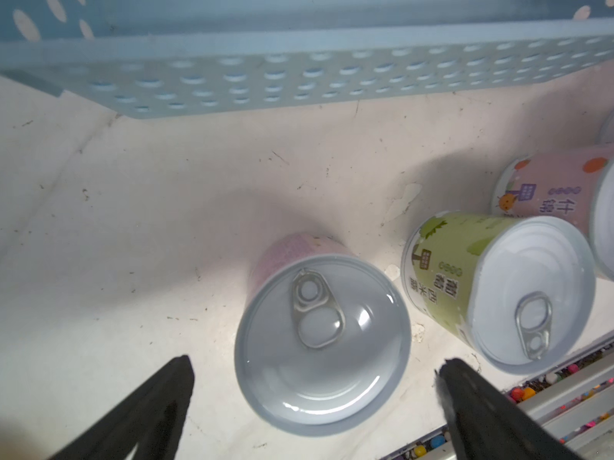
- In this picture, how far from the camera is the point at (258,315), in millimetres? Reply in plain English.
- The point at (258,315) is at a depth of 104 millimetres.
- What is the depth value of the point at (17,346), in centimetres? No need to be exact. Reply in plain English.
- Along the camera's viewing axis, the point at (17,346) is 15 centimetres out.
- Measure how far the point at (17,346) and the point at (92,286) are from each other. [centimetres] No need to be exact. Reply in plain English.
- The point at (17,346) and the point at (92,286) are 5 centimetres apart.
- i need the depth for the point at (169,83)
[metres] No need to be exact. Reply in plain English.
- The depth of the point at (169,83) is 0.09 metres.
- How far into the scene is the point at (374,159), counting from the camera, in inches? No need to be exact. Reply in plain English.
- From where the picture was taken, the point at (374,159) is about 6 inches away.
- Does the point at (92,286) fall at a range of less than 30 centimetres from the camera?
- yes
